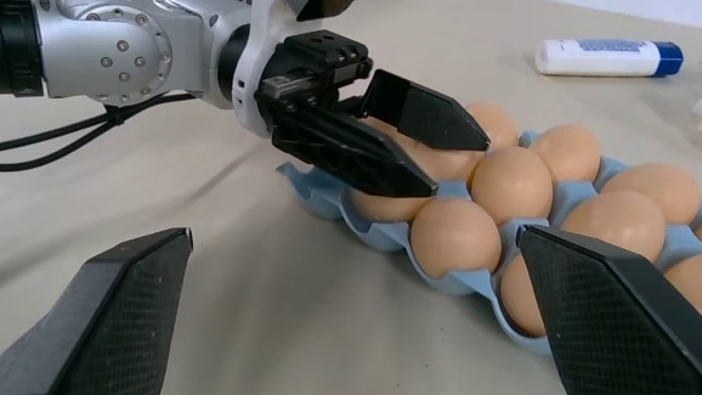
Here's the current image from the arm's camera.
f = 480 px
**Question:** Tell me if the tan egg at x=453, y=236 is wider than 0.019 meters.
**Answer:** yes

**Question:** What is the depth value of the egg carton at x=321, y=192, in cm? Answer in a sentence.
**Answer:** The distance between the lens and the egg carton at x=321, y=192 is 27.3 centimeters.

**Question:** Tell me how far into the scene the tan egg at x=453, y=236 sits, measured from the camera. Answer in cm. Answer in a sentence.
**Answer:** Seen from the camera, the tan egg at x=453, y=236 lies at a depth of 22.0 centimeters.

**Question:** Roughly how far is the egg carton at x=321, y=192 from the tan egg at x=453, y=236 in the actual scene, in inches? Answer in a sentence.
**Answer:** The Euclidean distance from the egg carton at x=321, y=192 to the tan egg at x=453, y=236 measures 3.3 inches.

